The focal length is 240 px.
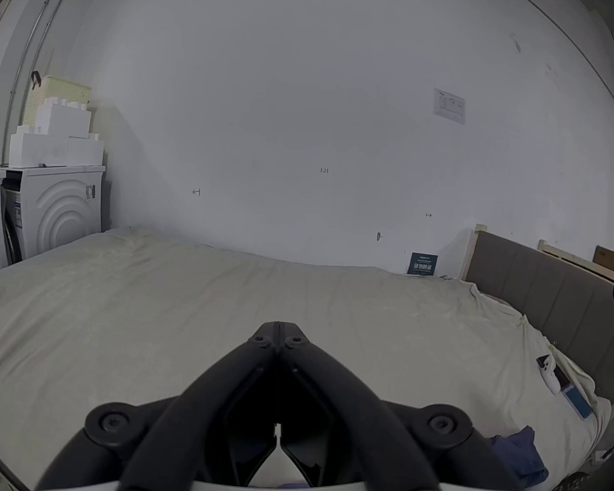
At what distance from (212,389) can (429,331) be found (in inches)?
31.50

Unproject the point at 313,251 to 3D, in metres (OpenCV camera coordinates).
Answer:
(0.036, 0.031, 1.241)

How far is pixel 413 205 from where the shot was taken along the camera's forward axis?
3.920 feet

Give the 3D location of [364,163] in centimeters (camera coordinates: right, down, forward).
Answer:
(29.3, -40.5, 113.2)

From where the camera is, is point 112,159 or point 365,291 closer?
point 365,291

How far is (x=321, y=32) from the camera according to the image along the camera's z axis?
92.6 centimetres

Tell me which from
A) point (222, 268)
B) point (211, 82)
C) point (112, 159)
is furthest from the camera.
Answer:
point (112, 159)

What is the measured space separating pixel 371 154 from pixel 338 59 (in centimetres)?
53.4

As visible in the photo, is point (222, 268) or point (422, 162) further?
point (422, 162)

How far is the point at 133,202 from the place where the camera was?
114.6 centimetres

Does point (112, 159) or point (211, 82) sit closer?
point (211, 82)

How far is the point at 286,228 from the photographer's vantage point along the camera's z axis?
120.8cm

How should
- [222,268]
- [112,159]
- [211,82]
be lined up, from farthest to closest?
[112,159]
[211,82]
[222,268]

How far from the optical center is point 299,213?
119.0cm

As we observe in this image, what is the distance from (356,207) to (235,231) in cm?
63.3

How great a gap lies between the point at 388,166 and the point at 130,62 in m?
1.701

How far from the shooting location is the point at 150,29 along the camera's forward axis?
838mm

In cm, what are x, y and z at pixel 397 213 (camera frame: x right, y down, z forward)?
(47.7, -16.0, 120.4)

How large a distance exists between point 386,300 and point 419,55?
130.0cm

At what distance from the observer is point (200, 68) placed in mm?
957

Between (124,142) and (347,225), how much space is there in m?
1.396

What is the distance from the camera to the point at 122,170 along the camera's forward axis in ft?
3.586

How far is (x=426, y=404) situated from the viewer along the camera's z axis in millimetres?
412
